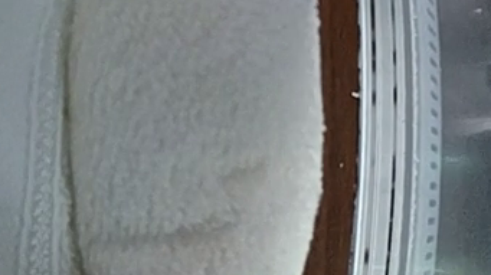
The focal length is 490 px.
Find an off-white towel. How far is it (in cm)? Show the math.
Pixel: (195, 84)
Edge pixels: (75, 186), (320, 177)
Apparent span = √((320 − 75)² + (186 − 177)²) = 245 px
Real span ≈ 3.9 cm
Distance from the camera = focal length × real span ÷ apparent span = 490 × 3.9 ÷ 245 = 7.8 cm
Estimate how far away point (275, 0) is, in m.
0.075
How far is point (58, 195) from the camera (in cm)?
7.1
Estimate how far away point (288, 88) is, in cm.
7.5
